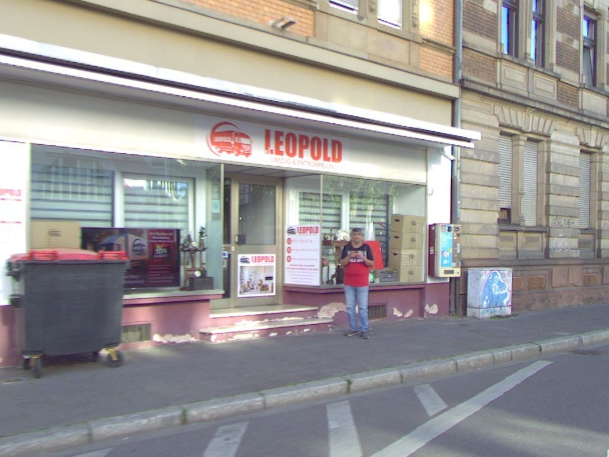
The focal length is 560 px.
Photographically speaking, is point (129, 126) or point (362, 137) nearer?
point (129, 126)

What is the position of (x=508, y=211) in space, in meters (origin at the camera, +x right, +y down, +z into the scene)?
(4.84, -0.39, 13.52)

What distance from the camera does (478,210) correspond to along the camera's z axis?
1220cm

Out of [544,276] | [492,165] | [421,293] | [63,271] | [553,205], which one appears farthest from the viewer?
[553,205]

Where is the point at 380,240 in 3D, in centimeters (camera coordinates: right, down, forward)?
(159, 24, 1183)

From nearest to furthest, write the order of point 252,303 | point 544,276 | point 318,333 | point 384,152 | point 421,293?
point 318,333, point 252,303, point 384,152, point 421,293, point 544,276

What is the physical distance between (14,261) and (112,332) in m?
1.32

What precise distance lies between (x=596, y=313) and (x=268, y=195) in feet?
24.9

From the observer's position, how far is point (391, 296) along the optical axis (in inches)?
420

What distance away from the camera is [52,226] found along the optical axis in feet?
22.4

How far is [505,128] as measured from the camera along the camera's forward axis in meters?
13.3

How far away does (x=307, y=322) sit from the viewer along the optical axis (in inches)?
359

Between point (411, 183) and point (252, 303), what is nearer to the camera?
point (252, 303)

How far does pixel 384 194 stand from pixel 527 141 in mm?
4162

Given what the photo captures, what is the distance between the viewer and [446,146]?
1139 centimetres

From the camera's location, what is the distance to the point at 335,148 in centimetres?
967

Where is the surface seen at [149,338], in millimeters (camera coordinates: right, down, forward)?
(-2161, 1475, 7722)

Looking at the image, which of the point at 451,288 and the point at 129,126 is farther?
the point at 451,288

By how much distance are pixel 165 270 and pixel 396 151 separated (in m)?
4.91

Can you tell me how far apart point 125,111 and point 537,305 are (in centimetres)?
1026

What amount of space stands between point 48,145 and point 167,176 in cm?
195

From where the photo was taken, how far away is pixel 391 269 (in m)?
10.7

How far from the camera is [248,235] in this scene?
1102 centimetres
